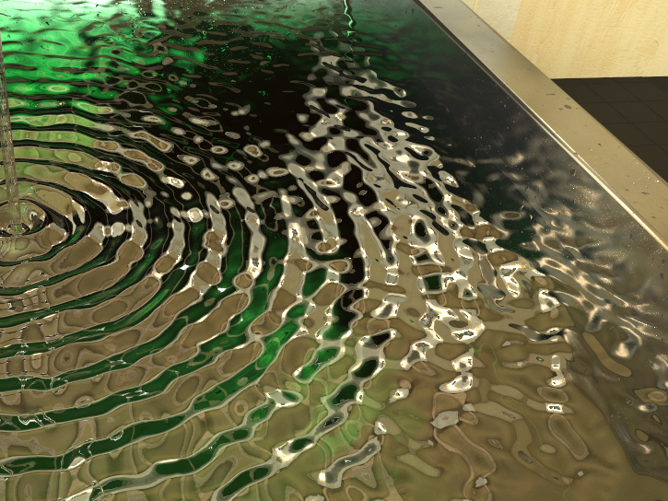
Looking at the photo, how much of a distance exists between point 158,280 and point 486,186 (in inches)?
20.8

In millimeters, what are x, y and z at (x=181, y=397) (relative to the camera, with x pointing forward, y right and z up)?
(812, -153, -147)

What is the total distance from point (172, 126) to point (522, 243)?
544 mm

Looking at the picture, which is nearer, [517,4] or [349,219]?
[349,219]

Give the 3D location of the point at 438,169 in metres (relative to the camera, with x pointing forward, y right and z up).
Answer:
(1.24, 0.16, 0.12)

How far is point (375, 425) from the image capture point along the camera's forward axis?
0.81 m

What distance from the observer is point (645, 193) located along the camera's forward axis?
1032 mm

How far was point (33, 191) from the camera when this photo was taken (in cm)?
105

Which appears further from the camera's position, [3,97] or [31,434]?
[3,97]

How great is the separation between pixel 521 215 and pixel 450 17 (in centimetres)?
45

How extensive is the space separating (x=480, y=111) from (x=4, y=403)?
33.4 inches

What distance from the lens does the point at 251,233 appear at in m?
1.04

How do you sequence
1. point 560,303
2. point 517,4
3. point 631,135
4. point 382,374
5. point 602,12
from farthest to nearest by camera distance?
point 602,12 → point 631,135 → point 517,4 → point 560,303 → point 382,374

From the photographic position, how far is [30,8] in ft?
4.96

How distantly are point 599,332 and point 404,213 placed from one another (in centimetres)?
30

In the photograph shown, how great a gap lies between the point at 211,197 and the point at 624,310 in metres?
0.55

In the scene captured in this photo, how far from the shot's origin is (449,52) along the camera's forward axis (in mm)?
1387

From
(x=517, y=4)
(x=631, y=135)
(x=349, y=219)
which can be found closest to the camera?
(x=349, y=219)

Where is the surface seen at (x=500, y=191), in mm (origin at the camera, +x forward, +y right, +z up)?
(1217, 247, 88)

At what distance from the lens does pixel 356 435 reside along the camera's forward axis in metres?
0.80

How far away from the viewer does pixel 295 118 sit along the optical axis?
4.27ft

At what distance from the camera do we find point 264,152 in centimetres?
121

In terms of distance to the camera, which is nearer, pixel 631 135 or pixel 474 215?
pixel 474 215
